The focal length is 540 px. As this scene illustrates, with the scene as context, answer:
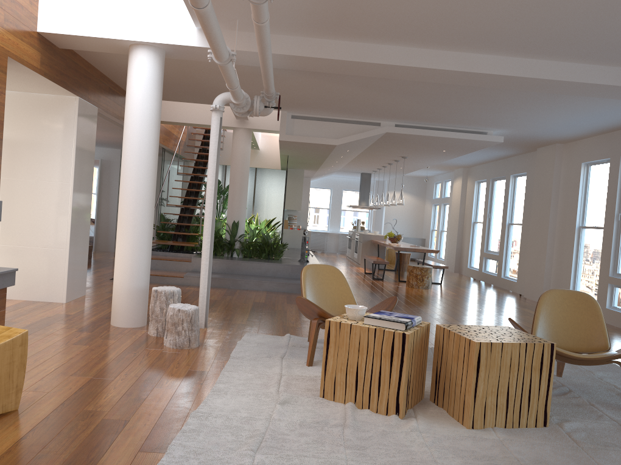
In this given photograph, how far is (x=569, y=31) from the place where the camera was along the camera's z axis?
170 inches

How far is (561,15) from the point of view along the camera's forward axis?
400cm

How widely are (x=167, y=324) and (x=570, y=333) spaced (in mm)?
3218

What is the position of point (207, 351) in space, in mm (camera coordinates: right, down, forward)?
(-846, 973, 4425)

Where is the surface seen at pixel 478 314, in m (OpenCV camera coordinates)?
(2.31, 1.13, 7.42)

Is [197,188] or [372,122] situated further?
[197,188]

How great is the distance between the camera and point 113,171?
40.2 ft

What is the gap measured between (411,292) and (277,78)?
464 cm

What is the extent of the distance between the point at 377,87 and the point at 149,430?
465 cm

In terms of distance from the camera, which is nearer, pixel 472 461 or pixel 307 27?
pixel 472 461

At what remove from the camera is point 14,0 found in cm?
441

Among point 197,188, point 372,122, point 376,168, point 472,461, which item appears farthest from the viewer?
point 376,168

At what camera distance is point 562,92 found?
550cm

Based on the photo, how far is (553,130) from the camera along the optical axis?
7.99 metres

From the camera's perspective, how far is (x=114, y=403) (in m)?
3.11

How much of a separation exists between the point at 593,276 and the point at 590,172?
164 cm

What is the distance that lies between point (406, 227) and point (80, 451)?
15.8 m

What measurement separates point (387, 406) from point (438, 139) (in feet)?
19.6

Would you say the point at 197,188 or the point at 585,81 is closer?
the point at 585,81

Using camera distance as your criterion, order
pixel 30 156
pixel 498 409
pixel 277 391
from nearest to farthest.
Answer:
pixel 498 409
pixel 277 391
pixel 30 156

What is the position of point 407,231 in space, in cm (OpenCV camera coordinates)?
(319, -2, 1772)

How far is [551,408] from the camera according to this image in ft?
11.9

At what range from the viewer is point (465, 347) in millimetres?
3222
